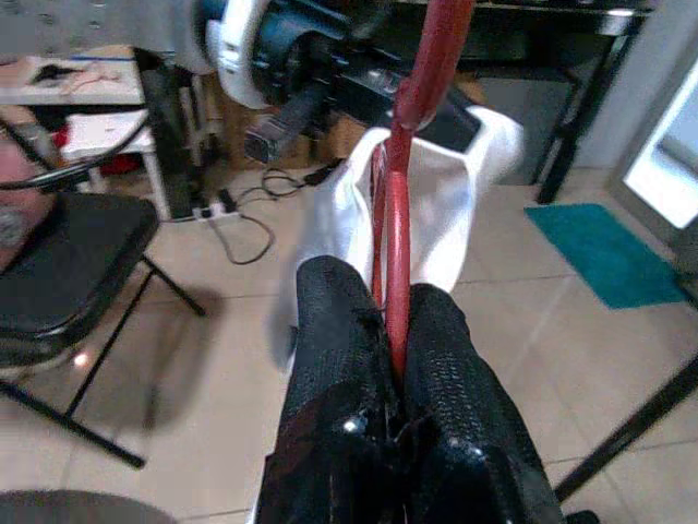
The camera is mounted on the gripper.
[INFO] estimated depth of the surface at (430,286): 9.2 cm.
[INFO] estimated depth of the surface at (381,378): 6.6 cm.
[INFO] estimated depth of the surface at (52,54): 20.0 cm.
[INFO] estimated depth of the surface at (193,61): 20.8 cm.
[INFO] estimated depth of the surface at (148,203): 91.1 cm.
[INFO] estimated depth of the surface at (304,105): 18.2 cm.
